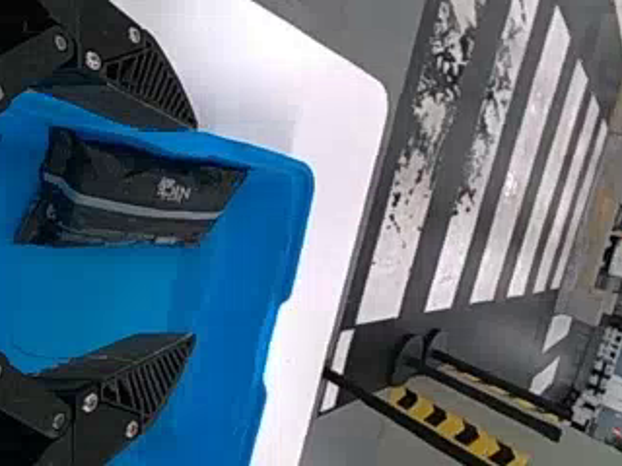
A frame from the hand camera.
Camera distance of point 496,61? roughly 2.38 meters
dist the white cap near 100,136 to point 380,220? not in view
Where in the image do you see the packet, and how far from the camera (in metres)? 133,195, 0.26 meters
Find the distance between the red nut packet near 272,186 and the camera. not visible
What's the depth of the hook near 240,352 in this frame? hook not found
Depth estimate for point 483,66, please. roughly 2.28 meters
